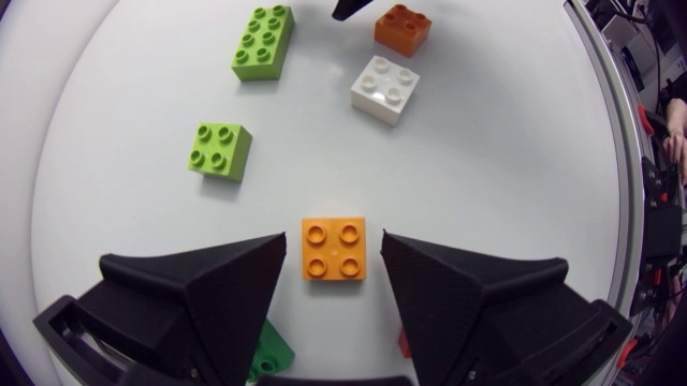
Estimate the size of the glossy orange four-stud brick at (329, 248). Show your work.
True size: about 3.1 cm
Edge pixels: (302, 248), (365, 248)
Size in pixels = 365 - 302 = 63 px
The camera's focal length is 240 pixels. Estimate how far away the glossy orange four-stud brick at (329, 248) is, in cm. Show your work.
Distance = focal length * true size / size in pixels = 240 * 3.1 / 63 = 11.8 cm
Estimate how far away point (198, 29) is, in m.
0.186
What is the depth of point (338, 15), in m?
0.122
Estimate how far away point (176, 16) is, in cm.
20.0
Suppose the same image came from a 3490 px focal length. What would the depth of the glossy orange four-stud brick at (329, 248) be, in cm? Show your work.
Distance = focal length * true size / size in pixels = 3490 * 3.1 / 63 = 171.7 cm
